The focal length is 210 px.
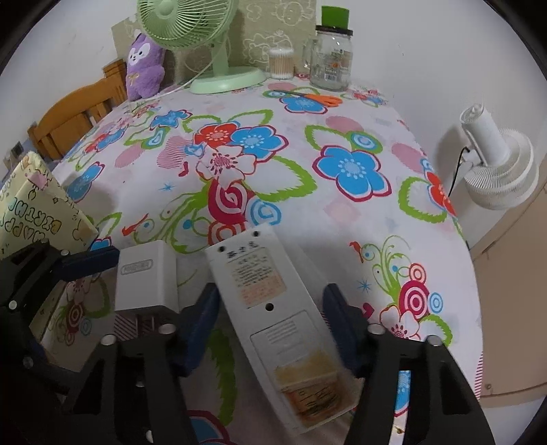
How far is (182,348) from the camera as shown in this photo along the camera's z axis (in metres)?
0.068

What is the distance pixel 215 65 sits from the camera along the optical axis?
335 mm

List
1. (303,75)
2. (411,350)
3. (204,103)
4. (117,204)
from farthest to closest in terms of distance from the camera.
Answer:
(303,75) → (204,103) → (117,204) → (411,350)

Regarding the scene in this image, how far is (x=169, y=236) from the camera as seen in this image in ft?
0.506

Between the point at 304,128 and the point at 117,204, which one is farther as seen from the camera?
the point at 304,128

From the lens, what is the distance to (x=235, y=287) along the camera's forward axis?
0.358 feet

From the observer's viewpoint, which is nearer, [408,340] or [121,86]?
[408,340]

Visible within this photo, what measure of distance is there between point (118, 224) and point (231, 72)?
406 millimetres

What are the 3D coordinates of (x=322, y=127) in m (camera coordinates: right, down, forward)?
(0.066, -0.137, 0.240)

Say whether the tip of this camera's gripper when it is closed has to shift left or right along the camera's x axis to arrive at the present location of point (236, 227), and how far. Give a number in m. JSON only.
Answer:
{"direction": "left", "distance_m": 0.027}

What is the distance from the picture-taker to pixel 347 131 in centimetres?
23.7

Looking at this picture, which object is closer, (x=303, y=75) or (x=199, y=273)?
(x=199, y=273)

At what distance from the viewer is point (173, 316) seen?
0.382 ft

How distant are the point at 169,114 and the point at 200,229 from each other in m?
0.277

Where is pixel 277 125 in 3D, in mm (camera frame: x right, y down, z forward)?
(8, -139, 243)

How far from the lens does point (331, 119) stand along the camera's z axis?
25.4cm

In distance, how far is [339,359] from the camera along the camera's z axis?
3.29 inches

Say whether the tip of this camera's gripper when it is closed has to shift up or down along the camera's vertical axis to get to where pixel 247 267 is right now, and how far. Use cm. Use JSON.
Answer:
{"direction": "up", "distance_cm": 1.9}

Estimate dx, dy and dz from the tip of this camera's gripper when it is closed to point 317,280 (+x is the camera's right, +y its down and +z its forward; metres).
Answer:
(0.028, -0.007, 0.003)

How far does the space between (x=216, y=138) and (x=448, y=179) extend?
2.669 ft

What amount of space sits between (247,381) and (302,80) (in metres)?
0.509

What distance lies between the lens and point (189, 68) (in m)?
0.421

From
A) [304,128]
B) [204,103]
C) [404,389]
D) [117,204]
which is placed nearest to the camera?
[404,389]

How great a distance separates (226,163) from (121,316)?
0.554 ft

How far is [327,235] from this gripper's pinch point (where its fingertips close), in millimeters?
58

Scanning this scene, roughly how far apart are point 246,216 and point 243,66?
46.6 centimetres

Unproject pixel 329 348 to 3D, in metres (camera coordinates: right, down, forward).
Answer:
(0.028, 0.054, 0.087)
